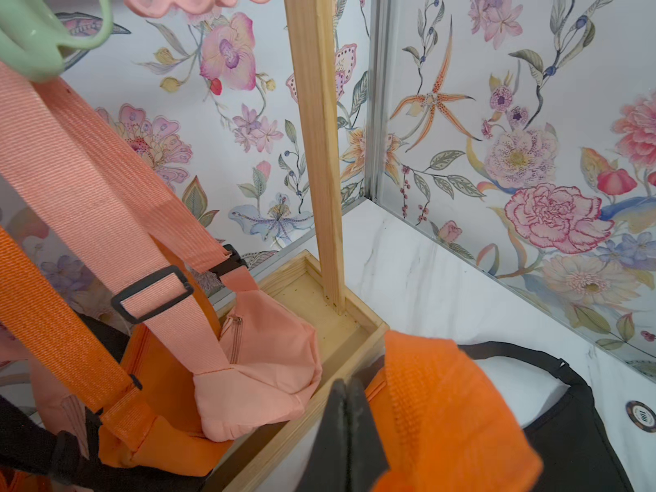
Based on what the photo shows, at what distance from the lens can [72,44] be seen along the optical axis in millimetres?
147

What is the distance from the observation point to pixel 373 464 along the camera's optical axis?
62 millimetres

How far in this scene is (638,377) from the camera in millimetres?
427

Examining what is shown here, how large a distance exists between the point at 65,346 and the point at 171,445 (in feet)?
0.41

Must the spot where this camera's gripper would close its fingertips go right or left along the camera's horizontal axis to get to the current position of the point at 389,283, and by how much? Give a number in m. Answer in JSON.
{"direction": "right", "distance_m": 0.126}

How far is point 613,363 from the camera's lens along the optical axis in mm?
444

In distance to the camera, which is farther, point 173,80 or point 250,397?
point 173,80

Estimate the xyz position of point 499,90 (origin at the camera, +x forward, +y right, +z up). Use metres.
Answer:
(0.443, 0.293, 0.248)

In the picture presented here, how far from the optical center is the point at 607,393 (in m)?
0.42

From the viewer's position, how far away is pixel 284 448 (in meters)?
0.39

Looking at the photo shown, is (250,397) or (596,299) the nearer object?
(250,397)

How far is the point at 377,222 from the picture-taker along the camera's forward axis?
2.320 ft

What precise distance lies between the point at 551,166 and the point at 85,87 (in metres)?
0.67

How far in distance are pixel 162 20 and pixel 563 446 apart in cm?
75.5

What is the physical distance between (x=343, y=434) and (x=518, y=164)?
1.837ft

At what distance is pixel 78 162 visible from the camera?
16.2 centimetres

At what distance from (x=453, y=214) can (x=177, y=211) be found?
57.8 cm

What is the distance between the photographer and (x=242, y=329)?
0.46 metres

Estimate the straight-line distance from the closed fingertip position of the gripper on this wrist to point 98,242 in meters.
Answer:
0.18

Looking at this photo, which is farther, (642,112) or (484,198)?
(484,198)

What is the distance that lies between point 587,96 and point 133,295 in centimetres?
57.5

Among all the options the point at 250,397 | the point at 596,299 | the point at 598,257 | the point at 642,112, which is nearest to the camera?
the point at 250,397

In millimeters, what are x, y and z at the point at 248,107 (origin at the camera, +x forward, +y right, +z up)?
(482, -134, 223)

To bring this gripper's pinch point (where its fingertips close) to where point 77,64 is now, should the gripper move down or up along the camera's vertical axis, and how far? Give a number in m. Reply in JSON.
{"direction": "up", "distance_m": 0.243}

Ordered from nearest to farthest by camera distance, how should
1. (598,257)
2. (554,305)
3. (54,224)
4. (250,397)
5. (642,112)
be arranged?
(54,224) → (250,397) → (642,112) → (598,257) → (554,305)

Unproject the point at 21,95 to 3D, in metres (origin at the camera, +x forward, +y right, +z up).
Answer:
(0.142, -0.146, 0.068)

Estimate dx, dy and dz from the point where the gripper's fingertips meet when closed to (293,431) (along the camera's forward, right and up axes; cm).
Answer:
(28.7, -5.3, -18.5)
